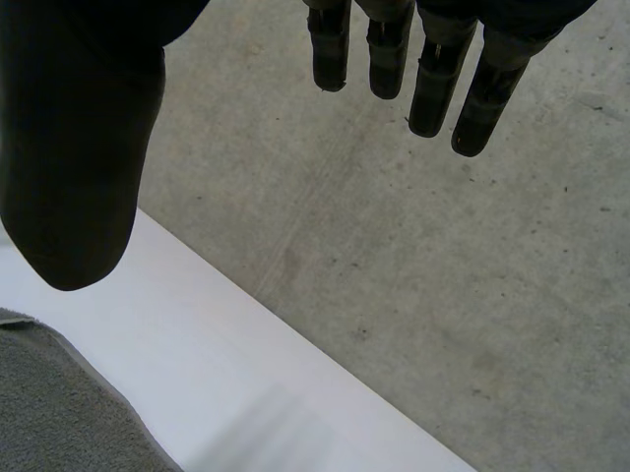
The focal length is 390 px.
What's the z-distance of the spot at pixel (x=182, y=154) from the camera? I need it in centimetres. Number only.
80.5
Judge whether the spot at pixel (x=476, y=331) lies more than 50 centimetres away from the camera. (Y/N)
Y
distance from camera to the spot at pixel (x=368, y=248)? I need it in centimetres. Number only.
67.5
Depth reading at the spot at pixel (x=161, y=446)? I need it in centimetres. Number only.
40.6
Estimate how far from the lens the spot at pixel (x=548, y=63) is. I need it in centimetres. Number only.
57.3
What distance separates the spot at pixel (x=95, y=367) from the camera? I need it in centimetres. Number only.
45.9
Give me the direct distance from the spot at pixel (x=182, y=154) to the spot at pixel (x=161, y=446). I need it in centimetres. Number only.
56.8
